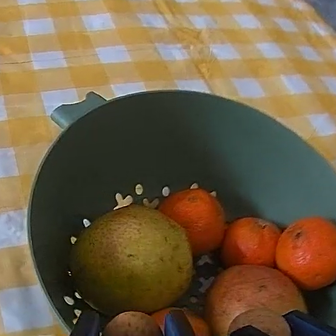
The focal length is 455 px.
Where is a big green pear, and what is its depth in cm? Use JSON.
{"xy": [132, 258], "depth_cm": 23.5}
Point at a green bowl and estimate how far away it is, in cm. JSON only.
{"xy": [196, 137], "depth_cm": 30.5}
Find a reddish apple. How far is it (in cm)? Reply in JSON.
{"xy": [248, 294], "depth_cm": 24.0}
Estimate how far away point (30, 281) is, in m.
0.279
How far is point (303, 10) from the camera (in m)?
0.566
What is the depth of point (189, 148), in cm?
31.1
